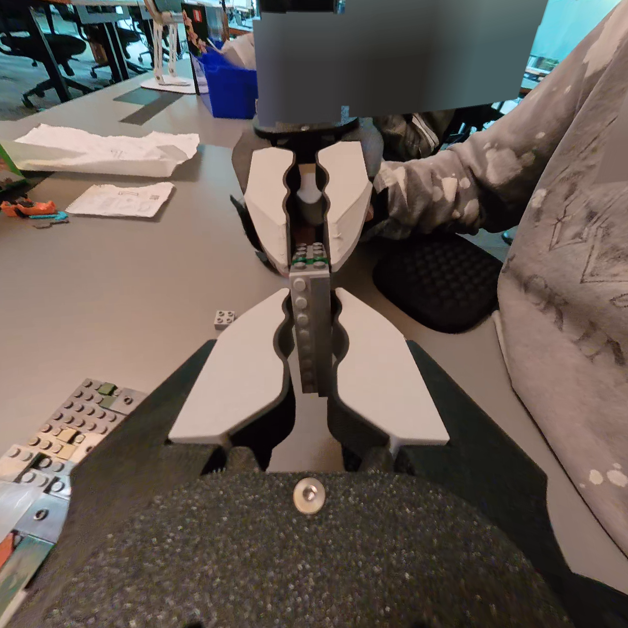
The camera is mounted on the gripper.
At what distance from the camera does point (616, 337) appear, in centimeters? 18.1 cm
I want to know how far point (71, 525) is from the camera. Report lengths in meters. 0.048 m
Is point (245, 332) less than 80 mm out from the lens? nope
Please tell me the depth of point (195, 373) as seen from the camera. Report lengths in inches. 3.1 in
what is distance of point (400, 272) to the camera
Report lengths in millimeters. 301 mm
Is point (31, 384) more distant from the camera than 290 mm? nope
